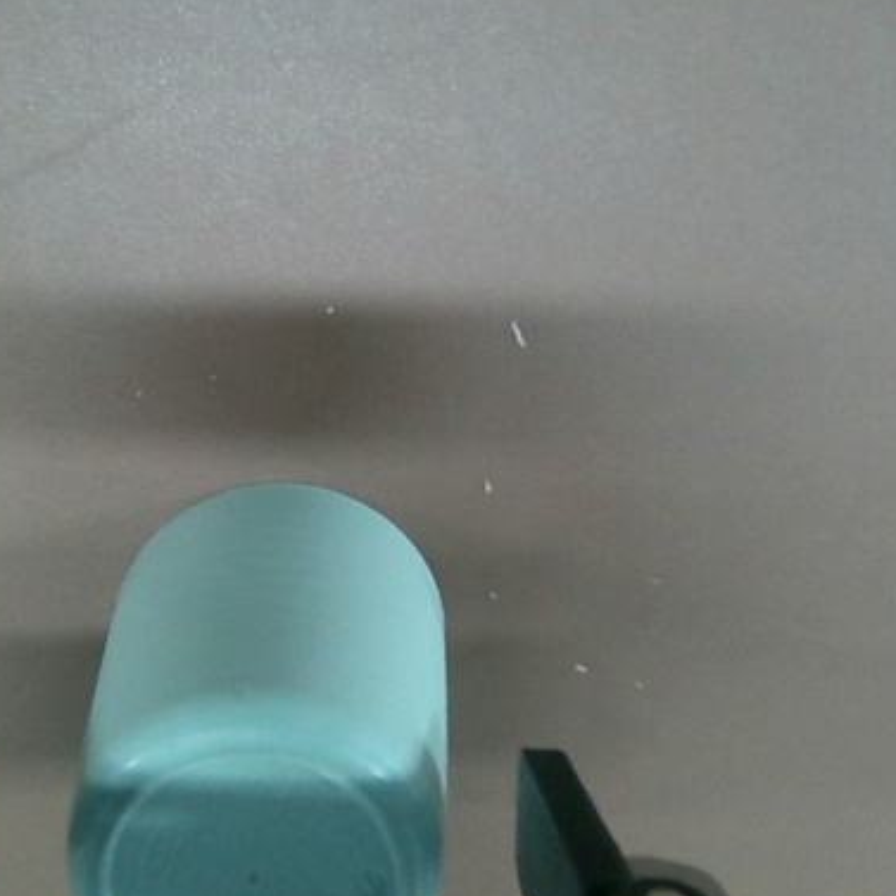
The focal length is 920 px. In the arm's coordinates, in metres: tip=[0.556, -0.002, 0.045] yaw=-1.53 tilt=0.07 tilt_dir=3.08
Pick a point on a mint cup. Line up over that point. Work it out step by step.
Mint cup: at (255, 830)
Going straight down, the gripper lands at: (256, 771)
Error right in the picture ≈ 0.002 m
Error up in the picture ≈ 0.012 m (as if seen from straight overhead; perspective puts the point's pixel below the landing spot)
Picture right, in the arm's axes = (cos(yaw), sin(yaw)) = (cos(-1.53), sin(-1.53)) = (0.041, -0.999)
Picture up, in the arm's axes = (-sin(yaw), cos(yaw)) = (0.999, 0.041)
Move = error right × picture right + error up × picture up = 0.002 × (0.041, -0.999) + 0.012 × (0.999, 0.041) = (0.012, -0.002) m
New position = tip + move = (0.556, -0.002) + (0.012, -0.002) = (0.568, -0.004) m
Length of the move = √(0.012² + (-0.002)²) = 0.012 m
Lined up already (within 0.02 m)? 0.012 < 0.02, so yes
